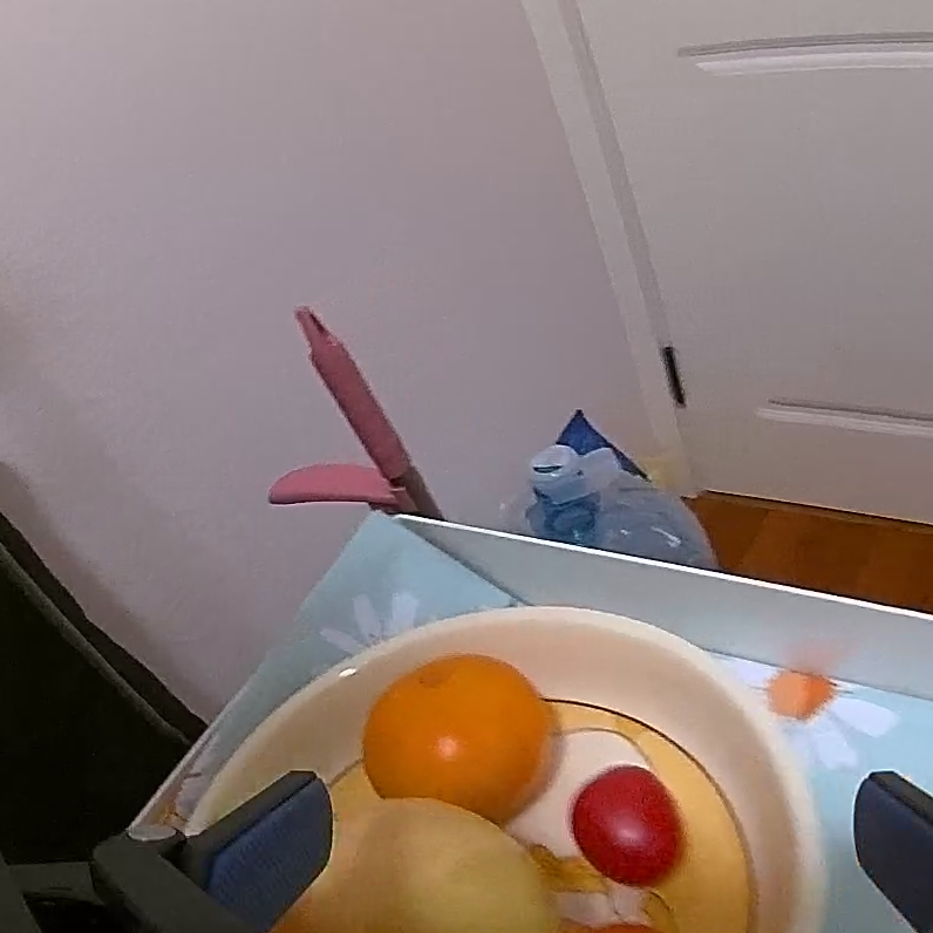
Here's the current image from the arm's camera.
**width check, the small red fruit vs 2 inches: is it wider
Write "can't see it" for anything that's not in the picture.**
nope

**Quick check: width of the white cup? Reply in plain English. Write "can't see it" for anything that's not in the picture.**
can't see it

